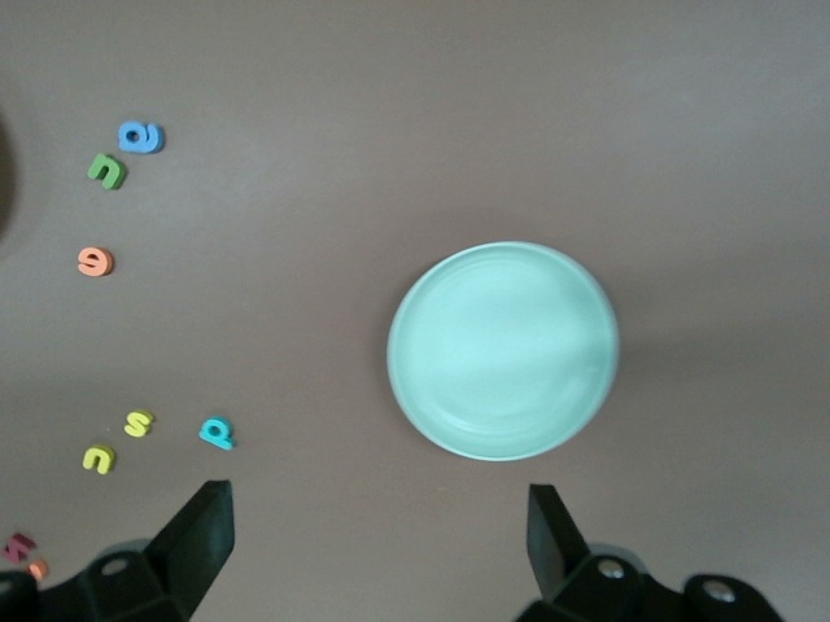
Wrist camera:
Please work out how wide the blue plate is.
a: 10.4 cm
b: 39.1 cm
c: 20.2 cm
c
What's the z-distance of the blue plate from the camera?
a: 46.0 cm
b: 10.7 cm
c: 95.4 cm
d: 22.2 cm
a
